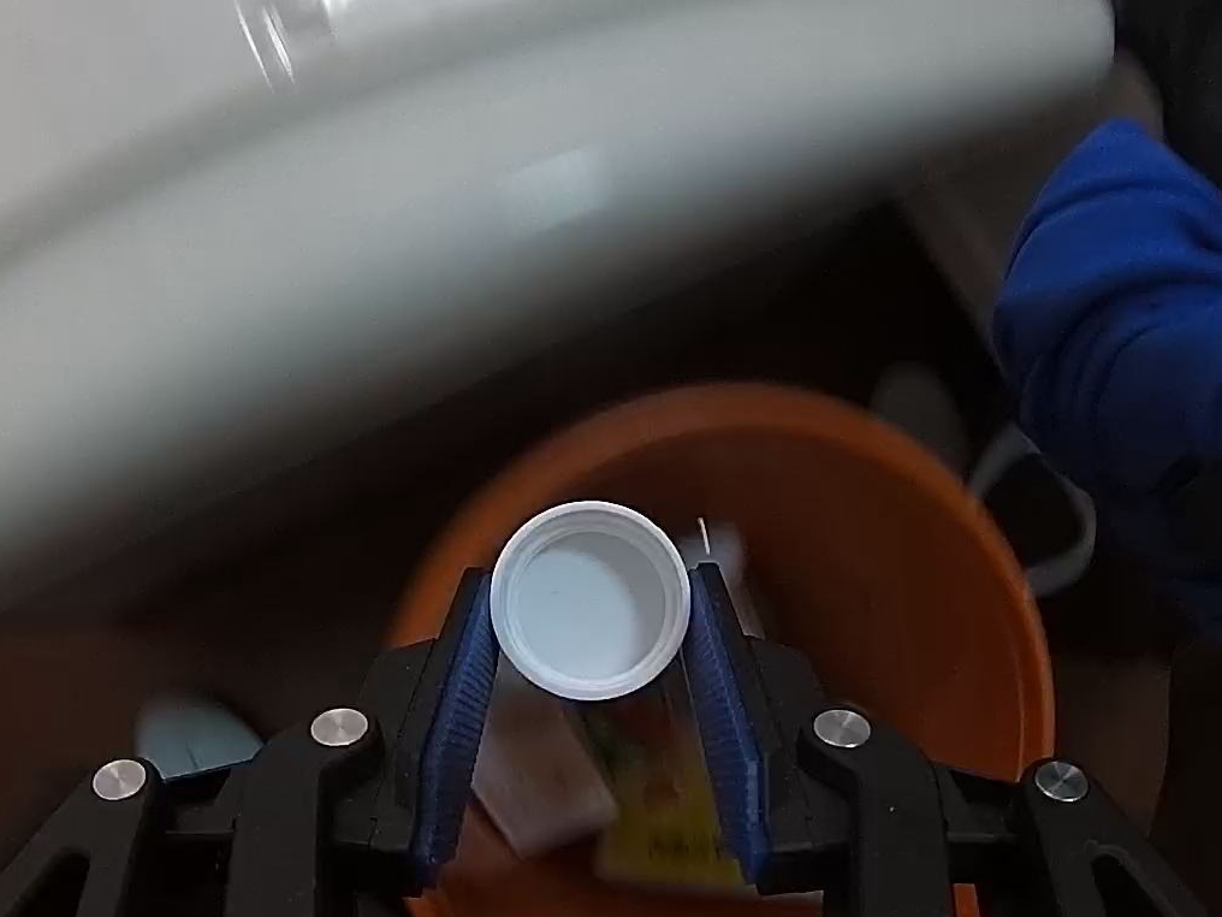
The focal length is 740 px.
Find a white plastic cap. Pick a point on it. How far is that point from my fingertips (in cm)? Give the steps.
Where the fingertips would meet: pixel (592, 610), depth ≈ 13.1 cm
White plastic cap: pixel (589, 616), depth ≈ 12.4 cm
Forward = object depth - fingertip depth = 12.4 - 13.1 = -0.7 cm
Right of the fingertips ≈ 0.0 cm
Down from the fingertips ≈ -0.1 cm
Straight-line distance = √(forward² + right² + down²) = √((-0.7)² + 0.0² + (-0.1)²) = 0.7 cm
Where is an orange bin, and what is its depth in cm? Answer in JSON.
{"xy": [902, 548], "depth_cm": 28.5}
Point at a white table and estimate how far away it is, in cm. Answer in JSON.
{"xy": [229, 30], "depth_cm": 16.4}
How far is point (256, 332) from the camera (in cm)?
14.1
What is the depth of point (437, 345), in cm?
15.7
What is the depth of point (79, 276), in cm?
13.8
